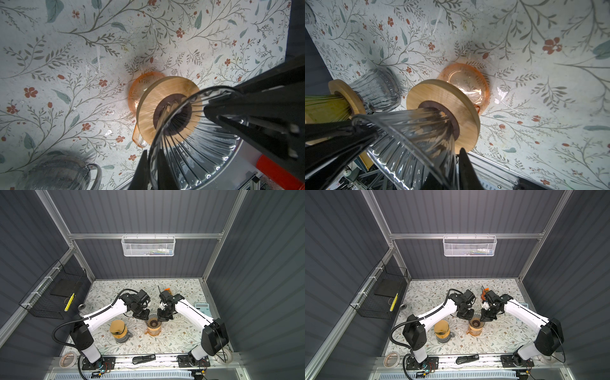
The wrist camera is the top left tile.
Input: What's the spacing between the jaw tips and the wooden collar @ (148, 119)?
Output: 47 mm
